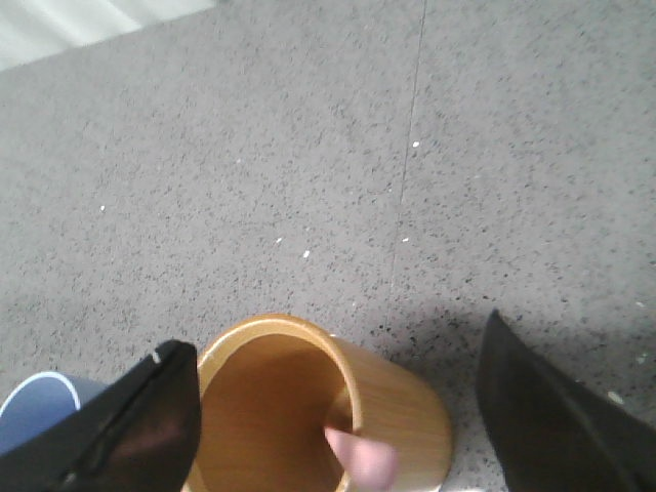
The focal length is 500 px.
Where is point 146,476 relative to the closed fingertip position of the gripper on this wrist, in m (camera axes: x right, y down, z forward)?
(-0.034, 0.010, -0.028)

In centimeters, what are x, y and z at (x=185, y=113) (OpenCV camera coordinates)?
(-13.8, -11.9, 49.9)

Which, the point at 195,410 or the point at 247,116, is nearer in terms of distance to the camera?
the point at 195,410

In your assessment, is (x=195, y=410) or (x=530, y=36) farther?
(x=530, y=36)

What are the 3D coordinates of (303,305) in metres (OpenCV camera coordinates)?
(-0.015, 0.050, 0.352)

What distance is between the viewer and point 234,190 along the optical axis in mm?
428

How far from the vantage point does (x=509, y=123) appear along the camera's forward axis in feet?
1.097

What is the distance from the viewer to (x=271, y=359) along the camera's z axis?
0.749ft

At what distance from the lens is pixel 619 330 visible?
0.261 metres

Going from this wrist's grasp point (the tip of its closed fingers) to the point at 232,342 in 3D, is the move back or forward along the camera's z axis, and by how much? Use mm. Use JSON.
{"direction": "forward", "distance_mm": 92}

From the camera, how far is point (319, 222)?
14.72 inches

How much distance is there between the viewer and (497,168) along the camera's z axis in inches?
12.84

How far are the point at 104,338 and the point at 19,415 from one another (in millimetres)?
134

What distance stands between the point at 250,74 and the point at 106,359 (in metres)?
0.283

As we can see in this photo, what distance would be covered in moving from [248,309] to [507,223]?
0.190m

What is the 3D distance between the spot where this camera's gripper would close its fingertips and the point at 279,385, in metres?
0.138

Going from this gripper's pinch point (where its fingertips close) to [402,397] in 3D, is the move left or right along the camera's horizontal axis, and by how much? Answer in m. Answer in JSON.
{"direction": "right", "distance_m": 0.029}

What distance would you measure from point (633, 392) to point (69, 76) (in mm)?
667

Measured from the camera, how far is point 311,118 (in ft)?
1.374

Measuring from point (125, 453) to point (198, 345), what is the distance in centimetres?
31.1

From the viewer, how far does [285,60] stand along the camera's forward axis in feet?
1.515

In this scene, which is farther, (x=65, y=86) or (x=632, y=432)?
(x=65, y=86)

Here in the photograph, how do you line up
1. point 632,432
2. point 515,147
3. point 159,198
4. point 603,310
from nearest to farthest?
1. point 632,432
2. point 603,310
3. point 515,147
4. point 159,198

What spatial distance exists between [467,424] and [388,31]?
1.003 ft

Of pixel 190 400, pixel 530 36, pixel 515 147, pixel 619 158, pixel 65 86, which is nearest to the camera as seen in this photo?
pixel 190 400

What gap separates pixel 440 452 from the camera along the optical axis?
0.824 feet

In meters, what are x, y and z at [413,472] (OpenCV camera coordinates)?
(0.038, 0.102, 0.219)
